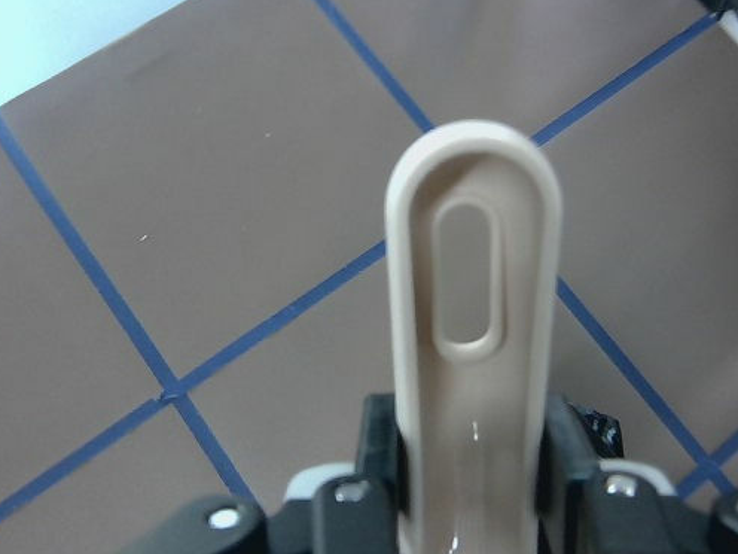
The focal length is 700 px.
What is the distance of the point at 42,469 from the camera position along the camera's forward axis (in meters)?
0.43

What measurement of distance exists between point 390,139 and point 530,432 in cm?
36.1

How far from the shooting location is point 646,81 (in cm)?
49.3

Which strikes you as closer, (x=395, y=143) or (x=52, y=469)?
(x=52, y=469)

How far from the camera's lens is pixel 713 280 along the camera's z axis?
453 millimetres

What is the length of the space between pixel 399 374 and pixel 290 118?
0.37 m

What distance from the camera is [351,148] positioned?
1.573ft

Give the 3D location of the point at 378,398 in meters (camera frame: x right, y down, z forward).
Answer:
(0.002, 0.027, 0.154)

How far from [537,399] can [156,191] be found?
1.260ft

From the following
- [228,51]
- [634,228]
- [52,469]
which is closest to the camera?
[52,469]

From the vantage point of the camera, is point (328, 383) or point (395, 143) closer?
point (328, 383)

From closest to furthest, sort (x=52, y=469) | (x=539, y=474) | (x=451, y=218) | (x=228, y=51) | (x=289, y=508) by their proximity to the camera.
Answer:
(x=289, y=508) < (x=539, y=474) < (x=451, y=218) < (x=52, y=469) < (x=228, y=51)

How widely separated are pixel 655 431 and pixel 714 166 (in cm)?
19.3

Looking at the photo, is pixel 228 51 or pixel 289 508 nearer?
pixel 289 508

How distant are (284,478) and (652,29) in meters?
0.41

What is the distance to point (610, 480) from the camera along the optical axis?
111 mm

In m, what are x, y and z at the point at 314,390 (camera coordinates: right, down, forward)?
(-0.033, 0.070, 0.437)

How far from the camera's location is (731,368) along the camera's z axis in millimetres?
438

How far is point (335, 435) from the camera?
430 millimetres

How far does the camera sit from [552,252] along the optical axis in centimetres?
12.6

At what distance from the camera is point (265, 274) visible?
0.46 metres

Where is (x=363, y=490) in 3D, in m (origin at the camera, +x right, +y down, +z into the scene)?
(-0.001, 0.034, 0.112)

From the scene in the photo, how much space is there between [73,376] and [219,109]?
0.649 feet
